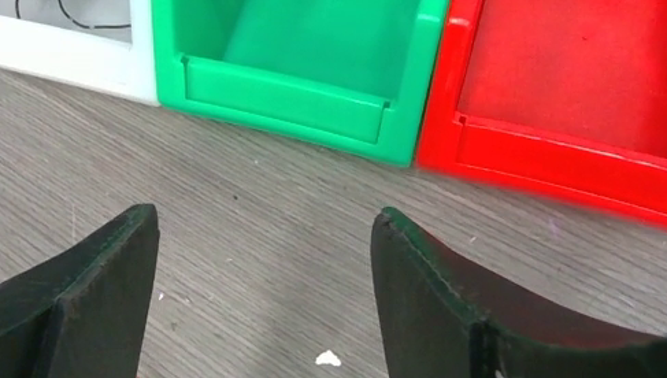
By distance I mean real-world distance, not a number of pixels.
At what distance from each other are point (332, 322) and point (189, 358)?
67 millimetres

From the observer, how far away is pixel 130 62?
0.263 meters

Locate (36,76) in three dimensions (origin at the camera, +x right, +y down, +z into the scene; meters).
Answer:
(-0.153, -0.058, 0.287)

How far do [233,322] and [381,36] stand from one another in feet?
0.517

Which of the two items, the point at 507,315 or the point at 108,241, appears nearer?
the point at 507,315

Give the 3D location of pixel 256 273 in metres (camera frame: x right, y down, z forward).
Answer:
(-0.036, 0.039, 0.276)

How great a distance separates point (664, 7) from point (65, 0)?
315 mm

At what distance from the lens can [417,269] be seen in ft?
0.341

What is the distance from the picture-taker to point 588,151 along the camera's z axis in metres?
0.229

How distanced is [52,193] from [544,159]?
23.6cm

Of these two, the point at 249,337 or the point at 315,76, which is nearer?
the point at 249,337

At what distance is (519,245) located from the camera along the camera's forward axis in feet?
0.880

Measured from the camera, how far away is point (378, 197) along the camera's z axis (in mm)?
280

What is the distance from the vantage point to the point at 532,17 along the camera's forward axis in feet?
0.965

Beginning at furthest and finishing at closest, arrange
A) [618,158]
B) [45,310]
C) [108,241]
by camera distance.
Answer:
[618,158], [108,241], [45,310]

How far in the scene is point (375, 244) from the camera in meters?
0.143

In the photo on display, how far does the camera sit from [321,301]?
0.270 metres

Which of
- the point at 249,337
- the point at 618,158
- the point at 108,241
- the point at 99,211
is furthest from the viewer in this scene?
the point at 99,211

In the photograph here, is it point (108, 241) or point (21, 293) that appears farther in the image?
point (108, 241)

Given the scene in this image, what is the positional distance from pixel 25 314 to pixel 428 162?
0.192m

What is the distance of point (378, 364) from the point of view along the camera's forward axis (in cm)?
26.1

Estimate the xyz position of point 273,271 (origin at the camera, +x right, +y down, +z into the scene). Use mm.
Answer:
(-28, 38, 276)

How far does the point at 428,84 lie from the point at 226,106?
90 millimetres
